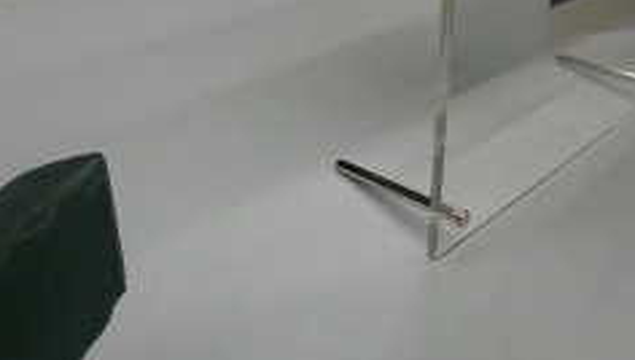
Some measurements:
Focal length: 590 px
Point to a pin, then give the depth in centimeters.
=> 391,184, 26.2 cm
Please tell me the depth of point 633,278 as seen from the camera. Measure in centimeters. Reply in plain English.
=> Point 633,278 has a depth from the camera of 23.8 cm.
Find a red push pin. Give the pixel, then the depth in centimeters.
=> I can't spot any red push pin.
